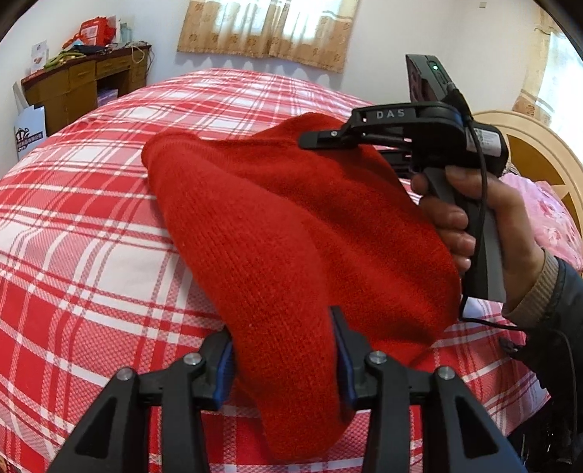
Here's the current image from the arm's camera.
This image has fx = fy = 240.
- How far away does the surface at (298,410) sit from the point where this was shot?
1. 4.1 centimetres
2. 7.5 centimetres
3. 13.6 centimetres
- 2. 7.5 centimetres
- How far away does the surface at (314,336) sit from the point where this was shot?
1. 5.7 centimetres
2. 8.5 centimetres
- 2. 8.5 centimetres
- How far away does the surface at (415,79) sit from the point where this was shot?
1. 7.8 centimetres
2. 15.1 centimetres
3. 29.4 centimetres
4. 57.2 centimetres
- 2. 15.1 centimetres
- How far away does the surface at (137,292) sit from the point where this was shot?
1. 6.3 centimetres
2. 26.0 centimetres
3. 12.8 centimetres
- 3. 12.8 centimetres
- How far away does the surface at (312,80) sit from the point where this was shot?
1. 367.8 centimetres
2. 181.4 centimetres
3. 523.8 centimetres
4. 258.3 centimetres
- 2. 181.4 centimetres
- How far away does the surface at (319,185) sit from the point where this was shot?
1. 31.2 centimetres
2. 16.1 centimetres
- 2. 16.1 centimetres
